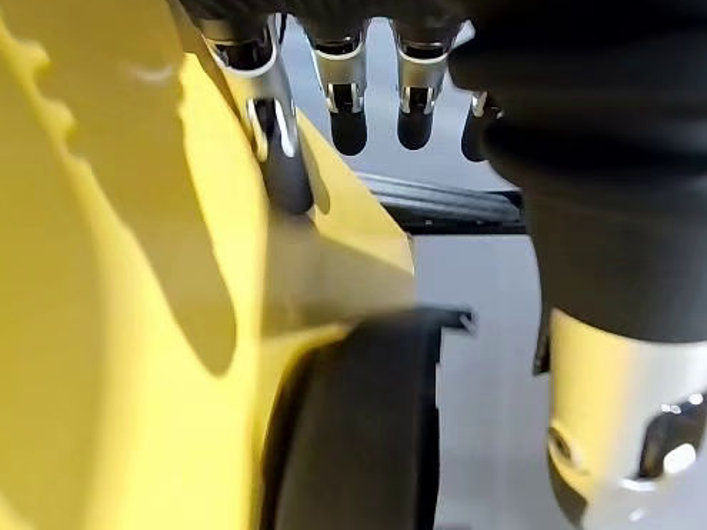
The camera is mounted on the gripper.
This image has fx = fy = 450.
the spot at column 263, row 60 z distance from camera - 11.6 cm.
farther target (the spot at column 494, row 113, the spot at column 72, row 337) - The spot at column 494, row 113.
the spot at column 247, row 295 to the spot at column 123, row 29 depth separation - 3.2 cm.
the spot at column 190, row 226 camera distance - 12.8 cm.
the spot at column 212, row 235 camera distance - 13.5 cm.
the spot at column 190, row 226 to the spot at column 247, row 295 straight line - 3.1 cm.
